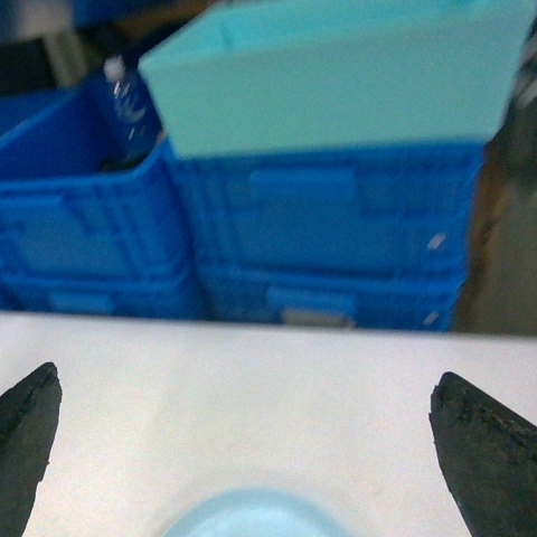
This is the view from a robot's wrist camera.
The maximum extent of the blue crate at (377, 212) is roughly 29.8 cm.
